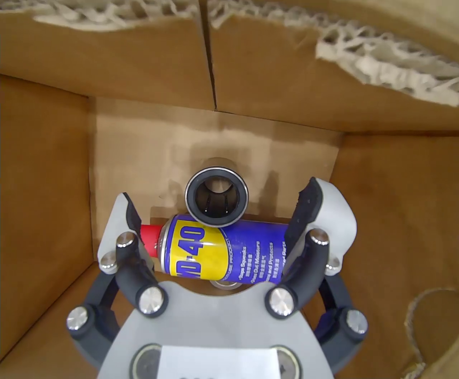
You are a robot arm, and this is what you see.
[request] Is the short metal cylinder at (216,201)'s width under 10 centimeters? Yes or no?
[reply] yes
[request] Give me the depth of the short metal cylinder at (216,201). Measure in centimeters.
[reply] The short metal cylinder at (216,201) lies at roughly 18.0 centimeters from the camera.
